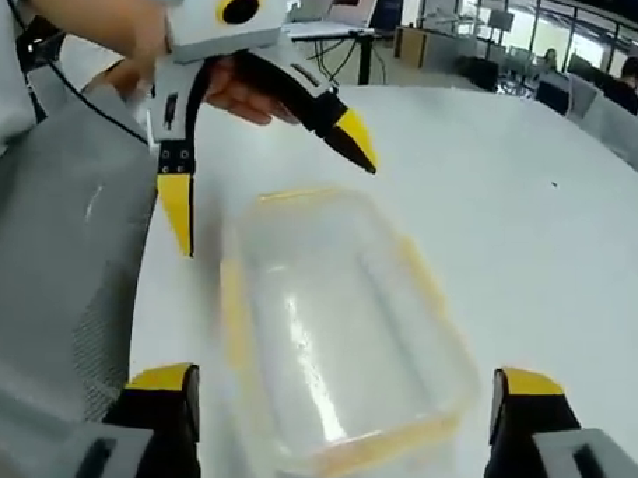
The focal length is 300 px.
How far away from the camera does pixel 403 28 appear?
3.895 m

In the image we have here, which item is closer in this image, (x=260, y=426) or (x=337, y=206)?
(x=260, y=426)

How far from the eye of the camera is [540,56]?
3.101 m

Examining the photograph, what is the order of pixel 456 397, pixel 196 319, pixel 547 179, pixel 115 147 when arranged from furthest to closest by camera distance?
pixel 547 179 → pixel 115 147 → pixel 196 319 → pixel 456 397

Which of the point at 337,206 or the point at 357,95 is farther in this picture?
the point at 357,95

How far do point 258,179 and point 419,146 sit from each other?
25.6 cm

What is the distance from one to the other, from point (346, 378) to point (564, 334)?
8.09 inches

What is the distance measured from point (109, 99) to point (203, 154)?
18.1 centimetres

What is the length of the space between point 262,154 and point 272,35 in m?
0.243

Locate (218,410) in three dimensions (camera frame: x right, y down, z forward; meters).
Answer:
(-0.069, 0.116, 0.167)

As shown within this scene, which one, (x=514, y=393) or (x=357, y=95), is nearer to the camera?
(x=514, y=393)

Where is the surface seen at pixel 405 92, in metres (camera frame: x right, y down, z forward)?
(0.210, -0.363, 0.646)

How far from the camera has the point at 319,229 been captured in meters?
0.292

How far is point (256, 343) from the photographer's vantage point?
20.6cm

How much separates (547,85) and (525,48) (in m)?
1.529

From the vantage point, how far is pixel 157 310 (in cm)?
22.1

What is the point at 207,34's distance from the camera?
0.455 ft

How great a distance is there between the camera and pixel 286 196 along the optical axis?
13.13 inches

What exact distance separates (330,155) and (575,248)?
360 millimetres

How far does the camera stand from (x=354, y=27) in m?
0.640

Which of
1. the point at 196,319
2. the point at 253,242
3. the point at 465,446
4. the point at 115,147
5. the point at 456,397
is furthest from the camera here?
the point at 115,147

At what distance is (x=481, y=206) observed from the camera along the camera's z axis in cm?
32.3

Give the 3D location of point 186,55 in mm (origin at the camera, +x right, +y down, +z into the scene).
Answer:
(-88, -116, 149)
